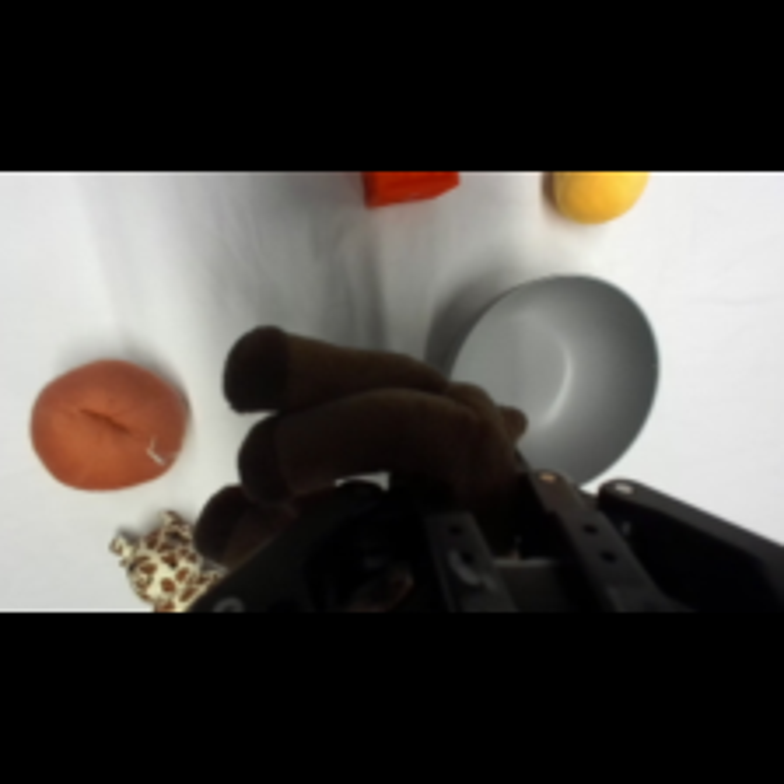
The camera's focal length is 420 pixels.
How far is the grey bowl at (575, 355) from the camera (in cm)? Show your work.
Actual span ≈ 16.8 cm
Edge pixels: (504, 295), (633, 442)
Span in pixels = √((633 - 504)² + (442 - 295)²) = 196 px
Depth = focal length · actual span / span in pixels = 420 · 16.8 / 196 = 36.0 cm
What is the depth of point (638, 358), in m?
0.341
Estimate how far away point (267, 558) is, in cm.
8.8
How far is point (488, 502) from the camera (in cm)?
11.7
